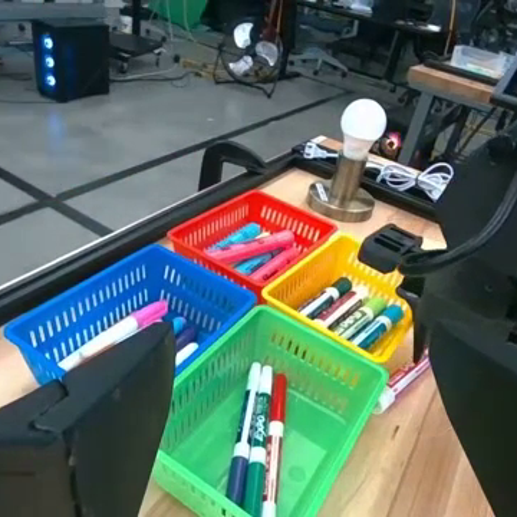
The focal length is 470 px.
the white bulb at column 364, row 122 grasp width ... 0.054 m.
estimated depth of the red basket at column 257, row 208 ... 0.548 m.
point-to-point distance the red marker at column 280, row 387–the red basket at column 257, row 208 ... 0.244 m.
